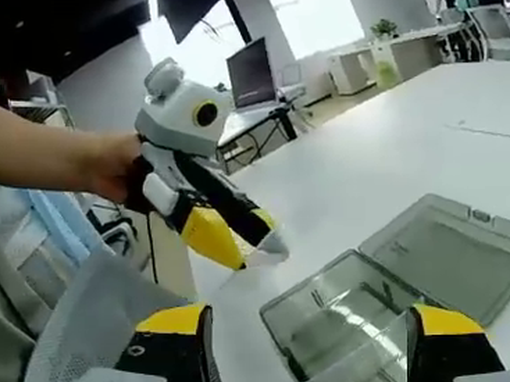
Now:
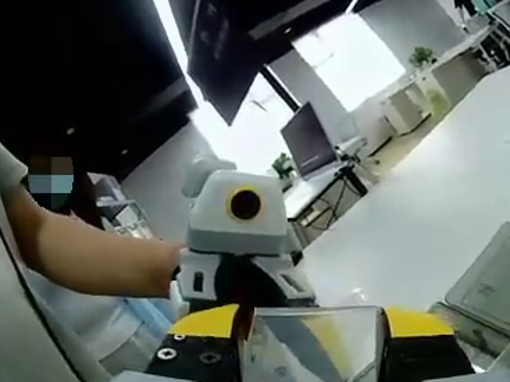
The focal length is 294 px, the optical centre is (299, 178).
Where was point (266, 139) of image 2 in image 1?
[208, 66]
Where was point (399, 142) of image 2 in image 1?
[337, 101]
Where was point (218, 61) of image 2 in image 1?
out of view
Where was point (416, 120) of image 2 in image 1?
[360, 84]
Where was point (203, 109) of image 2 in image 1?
[155, 23]
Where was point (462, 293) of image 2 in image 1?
[375, 247]
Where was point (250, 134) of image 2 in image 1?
[196, 55]
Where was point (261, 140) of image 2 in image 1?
[203, 66]
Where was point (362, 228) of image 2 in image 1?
[285, 169]
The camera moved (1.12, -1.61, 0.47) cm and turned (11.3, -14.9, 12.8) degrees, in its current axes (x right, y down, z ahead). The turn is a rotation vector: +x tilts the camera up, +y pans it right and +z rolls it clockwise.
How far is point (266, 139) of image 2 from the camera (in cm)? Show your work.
Same point in image 1: (208, 66)
Lens distortion: too large to triangulate
Depth ~ 426.3 cm
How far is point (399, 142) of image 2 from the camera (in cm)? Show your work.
Same point in image 1: (337, 101)
Lens distortion: small
Without the rotation = (337, 101) rotated by (-11.3, 14.9, -12.8) degrees = (403, 142)
Shift in x = 403 - 399 = 4 px, too small to triangulate
Depth ~ 441.3 cm
